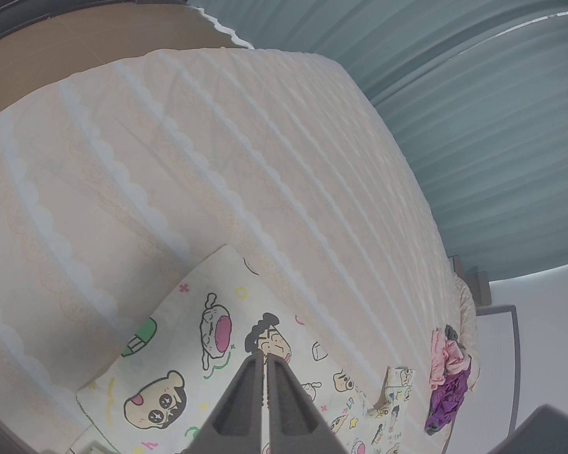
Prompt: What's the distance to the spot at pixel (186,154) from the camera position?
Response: Its depth is about 19.7 cm.

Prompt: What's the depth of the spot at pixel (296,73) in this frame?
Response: It's roughly 47.2 cm from the lens.

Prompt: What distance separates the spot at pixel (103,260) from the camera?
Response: About 11.8 cm from the camera.

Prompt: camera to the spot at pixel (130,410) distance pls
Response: Maybe 7.8 cm.

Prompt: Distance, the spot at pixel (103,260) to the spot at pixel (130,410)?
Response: Around 11.3 cm, point to point.

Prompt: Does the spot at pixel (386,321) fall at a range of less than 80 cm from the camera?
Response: yes

